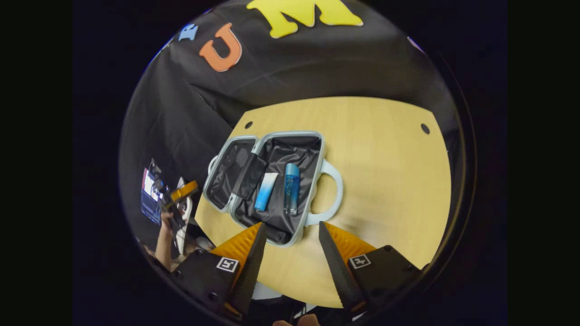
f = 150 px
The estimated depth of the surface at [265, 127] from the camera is 66 cm.
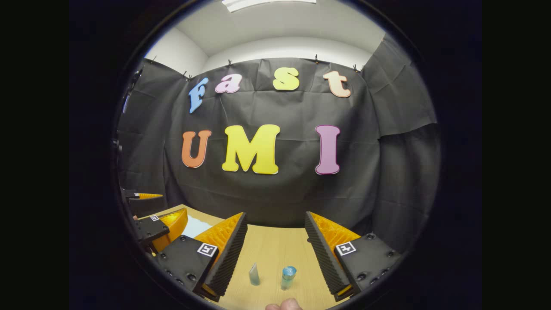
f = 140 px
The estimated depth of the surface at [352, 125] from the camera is 77 cm.
